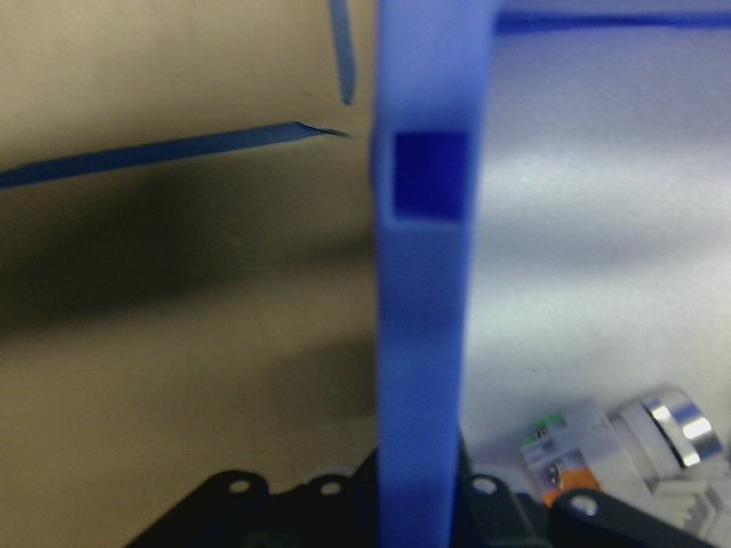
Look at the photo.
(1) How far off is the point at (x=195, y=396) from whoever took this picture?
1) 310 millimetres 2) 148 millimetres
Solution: 1)
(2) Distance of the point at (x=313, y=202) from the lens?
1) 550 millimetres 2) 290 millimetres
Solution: 2)
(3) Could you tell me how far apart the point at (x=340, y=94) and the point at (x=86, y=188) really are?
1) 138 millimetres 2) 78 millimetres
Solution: 1)
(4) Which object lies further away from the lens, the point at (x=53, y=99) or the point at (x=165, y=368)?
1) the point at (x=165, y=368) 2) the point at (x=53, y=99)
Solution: 1)
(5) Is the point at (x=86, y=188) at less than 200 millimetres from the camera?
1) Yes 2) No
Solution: 2)
